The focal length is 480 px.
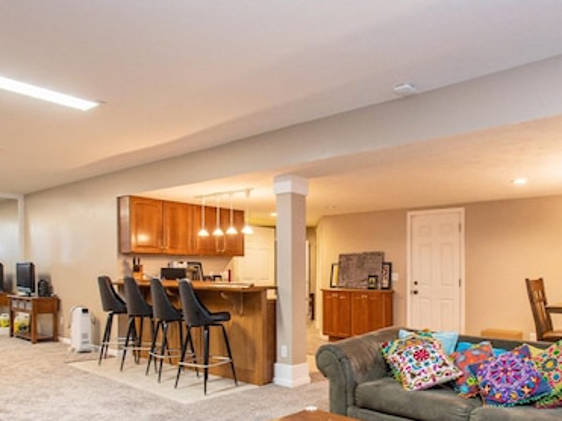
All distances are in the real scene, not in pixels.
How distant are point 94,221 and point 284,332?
12.0 ft

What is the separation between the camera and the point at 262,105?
3.97 m

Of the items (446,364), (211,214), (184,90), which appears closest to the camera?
(446,364)

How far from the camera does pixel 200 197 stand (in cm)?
664

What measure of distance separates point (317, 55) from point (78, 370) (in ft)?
14.9

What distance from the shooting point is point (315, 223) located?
9.54 metres

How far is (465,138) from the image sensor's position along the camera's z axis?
3.43 meters

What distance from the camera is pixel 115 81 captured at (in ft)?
11.8

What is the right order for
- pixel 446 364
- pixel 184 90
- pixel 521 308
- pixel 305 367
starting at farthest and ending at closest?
pixel 521 308, pixel 305 367, pixel 184 90, pixel 446 364

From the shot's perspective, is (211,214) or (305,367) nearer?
(305,367)

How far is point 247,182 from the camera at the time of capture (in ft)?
17.7

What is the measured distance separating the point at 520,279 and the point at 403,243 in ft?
6.18

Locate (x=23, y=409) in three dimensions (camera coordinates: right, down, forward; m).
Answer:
(-2.11, 1.66, 4.07)

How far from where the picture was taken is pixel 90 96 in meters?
3.88

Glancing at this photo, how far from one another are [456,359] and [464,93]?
72.9 inches

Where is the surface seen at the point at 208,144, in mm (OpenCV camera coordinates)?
(-747, -682, 5257)

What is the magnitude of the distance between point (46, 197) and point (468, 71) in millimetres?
7316

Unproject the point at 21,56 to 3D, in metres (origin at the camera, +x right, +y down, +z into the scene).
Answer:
(-1.59, -0.94, 3.27)

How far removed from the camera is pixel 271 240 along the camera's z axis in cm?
1008

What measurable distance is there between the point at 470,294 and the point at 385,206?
1.83 metres

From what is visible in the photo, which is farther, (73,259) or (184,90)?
(73,259)

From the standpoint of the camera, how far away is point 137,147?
5428mm

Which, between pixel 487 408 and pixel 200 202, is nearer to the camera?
pixel 487 408
